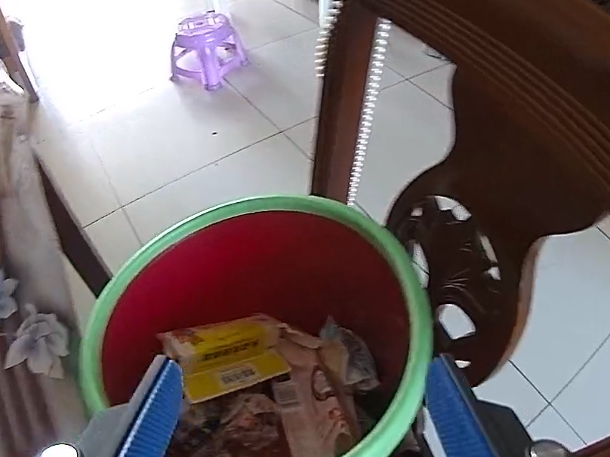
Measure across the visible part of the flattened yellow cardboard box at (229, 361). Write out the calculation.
True size ≈ 6.5 cm
Edges: (222, 322), (235, 391)
Apparent size = √((235 - 222)² + (391 - 322)²) = 70 px
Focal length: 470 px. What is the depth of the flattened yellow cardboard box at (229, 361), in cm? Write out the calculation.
Depth = focal length · true size / apparent size = 470 · 6.5 / 70 = 43.6 cm
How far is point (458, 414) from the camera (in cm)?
9.2
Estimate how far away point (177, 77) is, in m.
1.794
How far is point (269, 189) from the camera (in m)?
1.391
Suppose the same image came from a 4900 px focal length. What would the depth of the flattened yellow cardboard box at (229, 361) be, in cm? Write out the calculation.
Depth = focal length · true size / apparent size = 4900 · 6.5 / 70 = 455.0 cm
